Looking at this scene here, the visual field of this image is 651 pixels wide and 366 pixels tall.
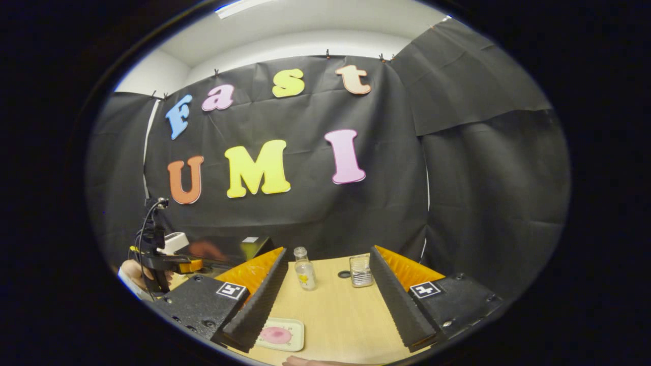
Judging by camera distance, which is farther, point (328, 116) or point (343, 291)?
point (328, 116)

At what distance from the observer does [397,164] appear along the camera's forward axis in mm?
840

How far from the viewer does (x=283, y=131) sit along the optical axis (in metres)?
0.823

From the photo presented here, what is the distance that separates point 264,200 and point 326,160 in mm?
394

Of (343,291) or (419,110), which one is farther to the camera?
(419,110)

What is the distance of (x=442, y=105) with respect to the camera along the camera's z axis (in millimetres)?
566

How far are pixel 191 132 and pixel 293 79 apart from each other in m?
0.752

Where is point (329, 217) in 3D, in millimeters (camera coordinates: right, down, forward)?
(23, 178, 824)

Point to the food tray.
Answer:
[280, 336]

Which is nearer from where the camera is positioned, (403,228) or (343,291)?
(343,291)

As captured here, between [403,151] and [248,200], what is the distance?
901 mm

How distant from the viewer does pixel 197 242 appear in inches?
18.77

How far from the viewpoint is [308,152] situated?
0.829 metres

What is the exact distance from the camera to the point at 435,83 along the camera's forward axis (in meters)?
0.534

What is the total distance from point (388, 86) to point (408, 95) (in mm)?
149

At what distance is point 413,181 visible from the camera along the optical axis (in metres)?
0.836

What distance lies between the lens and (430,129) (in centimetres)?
71.5

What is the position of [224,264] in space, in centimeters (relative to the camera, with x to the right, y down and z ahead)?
(-28.4, 24.6, 34.4)
